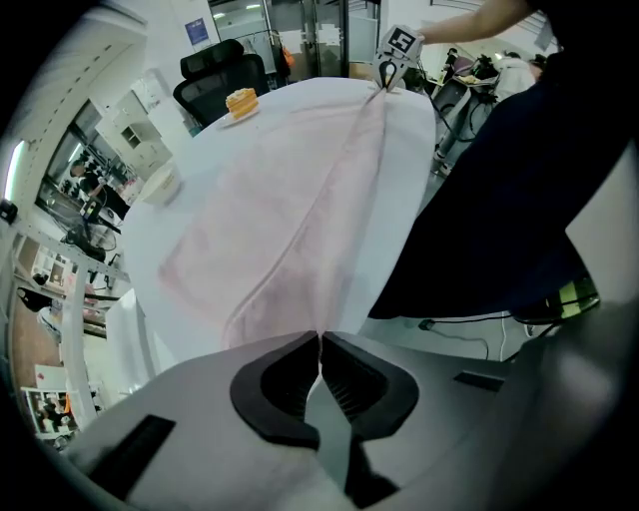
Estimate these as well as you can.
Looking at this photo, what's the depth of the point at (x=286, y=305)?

14.2cm

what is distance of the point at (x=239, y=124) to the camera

31.1cm

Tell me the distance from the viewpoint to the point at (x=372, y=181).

18.6cm

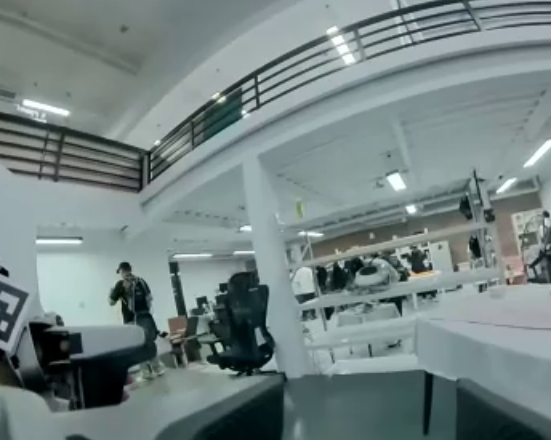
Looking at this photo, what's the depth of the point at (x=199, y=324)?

470.9cm

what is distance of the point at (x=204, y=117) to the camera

379.0cm

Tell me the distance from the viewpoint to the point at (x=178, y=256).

549.8cm

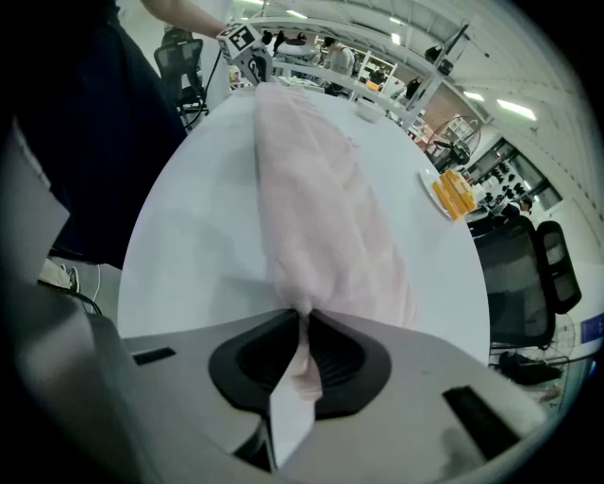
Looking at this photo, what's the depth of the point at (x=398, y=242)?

16.7cm

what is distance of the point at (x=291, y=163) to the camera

16.6cm

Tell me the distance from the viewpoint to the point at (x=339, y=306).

12.3cm

